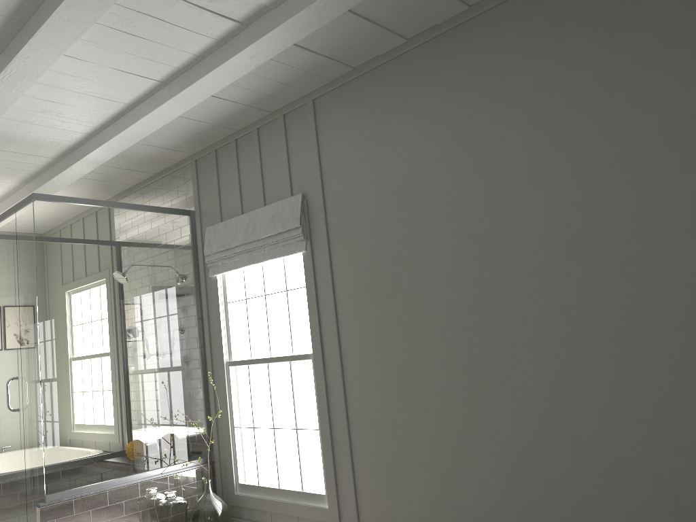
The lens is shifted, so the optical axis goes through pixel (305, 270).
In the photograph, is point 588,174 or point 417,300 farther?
point 417,300

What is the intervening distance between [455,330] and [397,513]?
1.06 meters

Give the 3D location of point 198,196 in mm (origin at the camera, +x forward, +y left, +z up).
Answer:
(4604, 821, 564)

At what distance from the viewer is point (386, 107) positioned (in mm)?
3338

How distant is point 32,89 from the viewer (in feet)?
11.0

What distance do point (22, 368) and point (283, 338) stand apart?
170 centimetres

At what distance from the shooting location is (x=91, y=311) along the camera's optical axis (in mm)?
3975

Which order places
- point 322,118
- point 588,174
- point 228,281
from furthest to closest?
point 228,281 → point 322,118 → point 588,174

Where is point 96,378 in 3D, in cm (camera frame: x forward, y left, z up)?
(393, 137, -71)

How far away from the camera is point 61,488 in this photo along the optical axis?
3659 mm

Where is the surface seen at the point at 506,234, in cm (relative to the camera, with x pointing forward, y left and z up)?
(282, -94, 17)

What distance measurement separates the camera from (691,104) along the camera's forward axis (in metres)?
2.30

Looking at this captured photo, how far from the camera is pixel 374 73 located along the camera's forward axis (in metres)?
3.41

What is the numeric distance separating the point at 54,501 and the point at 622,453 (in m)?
3.07

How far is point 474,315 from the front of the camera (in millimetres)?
2929

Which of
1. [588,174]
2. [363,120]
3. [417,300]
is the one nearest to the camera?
[588,174]

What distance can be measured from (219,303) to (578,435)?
2.59 metres

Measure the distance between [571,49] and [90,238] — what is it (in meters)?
3.08

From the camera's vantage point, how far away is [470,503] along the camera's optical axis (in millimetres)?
2922

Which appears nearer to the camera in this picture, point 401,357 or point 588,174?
point 588,174

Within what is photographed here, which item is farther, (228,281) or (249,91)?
(228,281)

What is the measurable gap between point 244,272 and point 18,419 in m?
1.77

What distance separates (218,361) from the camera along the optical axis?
4365 millimetres
